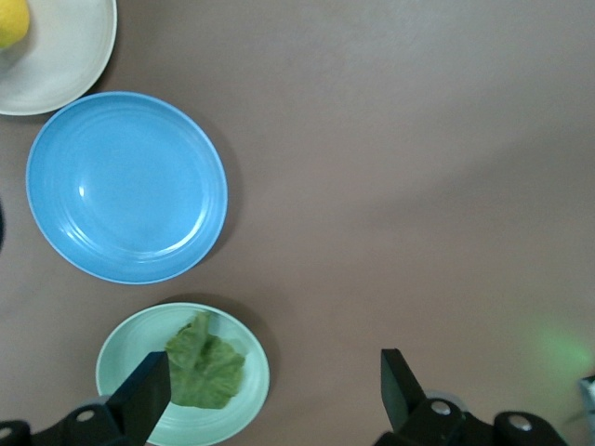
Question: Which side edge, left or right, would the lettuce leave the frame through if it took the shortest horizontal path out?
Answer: Left.

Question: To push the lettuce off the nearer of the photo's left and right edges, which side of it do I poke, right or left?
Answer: Right.

